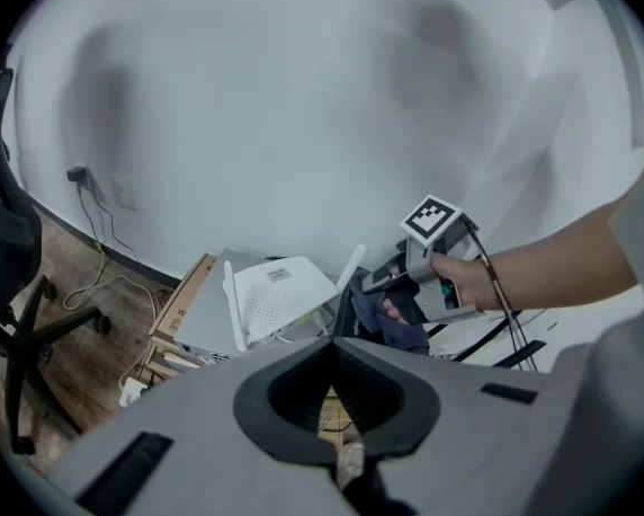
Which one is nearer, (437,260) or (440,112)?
(437,260)

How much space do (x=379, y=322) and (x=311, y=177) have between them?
0.957 ft

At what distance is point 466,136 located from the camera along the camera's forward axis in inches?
8.95

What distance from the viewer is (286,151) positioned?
0.925ft

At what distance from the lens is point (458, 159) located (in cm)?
26.1

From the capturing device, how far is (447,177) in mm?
289

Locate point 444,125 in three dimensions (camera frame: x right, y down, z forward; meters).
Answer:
(0.228, -0.250, 0.224)

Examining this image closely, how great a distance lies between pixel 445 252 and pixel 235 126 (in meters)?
0.413

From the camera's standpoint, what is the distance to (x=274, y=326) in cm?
22.3

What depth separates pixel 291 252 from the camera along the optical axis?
1.424 feet

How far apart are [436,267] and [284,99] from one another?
0.345 m

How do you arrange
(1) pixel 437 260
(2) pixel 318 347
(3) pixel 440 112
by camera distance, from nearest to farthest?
(2) pixel 318 347
(1) pixel 437 260
(3) pixel 440 112

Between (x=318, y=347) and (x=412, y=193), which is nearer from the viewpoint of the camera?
(x=318, y=347)

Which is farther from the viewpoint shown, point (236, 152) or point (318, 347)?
point (236, 152)

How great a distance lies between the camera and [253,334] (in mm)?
204

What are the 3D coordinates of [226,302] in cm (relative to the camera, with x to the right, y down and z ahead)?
(-15.6, 7.3, 25.7)

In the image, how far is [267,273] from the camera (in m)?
0.286

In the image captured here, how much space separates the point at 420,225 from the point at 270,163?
11.24 inches

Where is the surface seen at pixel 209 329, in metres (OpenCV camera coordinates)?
(-0.163, 0.104, 0.213)

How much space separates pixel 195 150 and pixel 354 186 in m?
0.338

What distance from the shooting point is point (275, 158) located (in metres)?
0.290

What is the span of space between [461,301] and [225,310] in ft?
1.054

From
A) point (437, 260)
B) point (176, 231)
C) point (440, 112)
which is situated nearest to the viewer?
point (437, 260)
